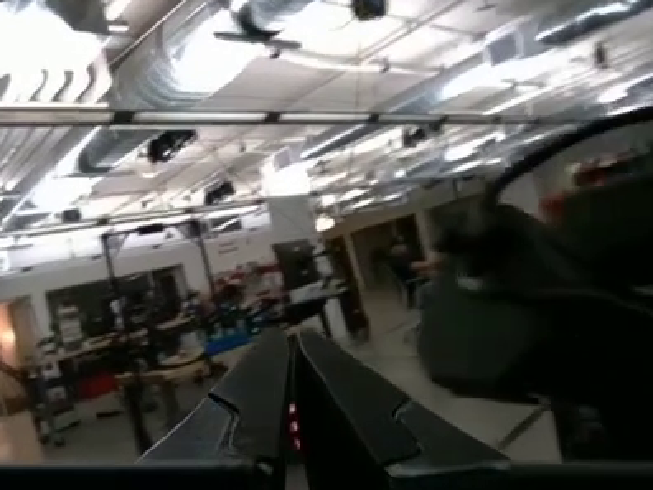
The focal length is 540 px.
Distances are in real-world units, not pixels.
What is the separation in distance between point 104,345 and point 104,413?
2.347 ft

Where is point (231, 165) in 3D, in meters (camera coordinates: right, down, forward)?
(-1.017, -0.840, 5.632)

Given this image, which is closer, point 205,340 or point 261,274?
point 205,340

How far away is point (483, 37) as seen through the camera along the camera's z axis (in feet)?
17.553

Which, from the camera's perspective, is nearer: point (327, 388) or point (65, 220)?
point (327, 388)

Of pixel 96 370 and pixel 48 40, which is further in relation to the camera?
pixel 96 370

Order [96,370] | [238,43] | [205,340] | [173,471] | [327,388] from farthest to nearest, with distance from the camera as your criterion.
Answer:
[96,370] → [205,340] → [238,43] → [327,388] → [173,471]

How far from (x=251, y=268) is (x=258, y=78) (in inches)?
74.53

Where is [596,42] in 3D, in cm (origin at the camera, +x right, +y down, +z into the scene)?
(248.0, -188.6, 541.4)

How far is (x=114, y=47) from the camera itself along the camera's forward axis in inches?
136.80

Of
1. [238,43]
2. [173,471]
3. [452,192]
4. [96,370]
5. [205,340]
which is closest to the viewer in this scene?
[173,471]

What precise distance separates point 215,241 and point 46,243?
5.575 feet

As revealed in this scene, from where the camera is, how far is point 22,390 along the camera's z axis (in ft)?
15.294

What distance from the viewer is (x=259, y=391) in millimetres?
75

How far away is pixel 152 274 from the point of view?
5.095 m

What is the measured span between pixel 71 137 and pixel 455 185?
12.830ft

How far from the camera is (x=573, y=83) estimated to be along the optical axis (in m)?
5.935

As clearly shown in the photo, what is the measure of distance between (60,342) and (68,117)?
2761mm

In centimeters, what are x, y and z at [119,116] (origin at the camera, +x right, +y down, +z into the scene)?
(-135.4, -84.4, 336.9)

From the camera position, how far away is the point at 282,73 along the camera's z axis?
14.641 ft

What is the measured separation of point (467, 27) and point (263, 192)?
2420 mm

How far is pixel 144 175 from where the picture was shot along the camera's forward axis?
539.2cm

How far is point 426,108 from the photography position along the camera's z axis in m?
5.624
